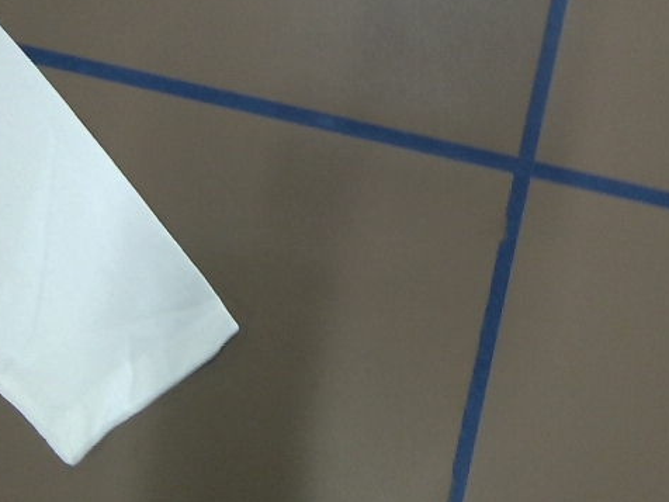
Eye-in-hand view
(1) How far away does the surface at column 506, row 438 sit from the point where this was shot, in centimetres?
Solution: 37.3 centimetres
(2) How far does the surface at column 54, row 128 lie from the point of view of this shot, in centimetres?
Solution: 39.0 centimetres
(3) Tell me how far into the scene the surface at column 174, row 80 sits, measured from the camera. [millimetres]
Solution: 389 millimetres
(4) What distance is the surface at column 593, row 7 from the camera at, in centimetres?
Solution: 38.2 centimetres
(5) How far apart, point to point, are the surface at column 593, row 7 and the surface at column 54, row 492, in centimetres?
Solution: 42.5 centimetres
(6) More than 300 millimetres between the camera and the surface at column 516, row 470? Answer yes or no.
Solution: yes
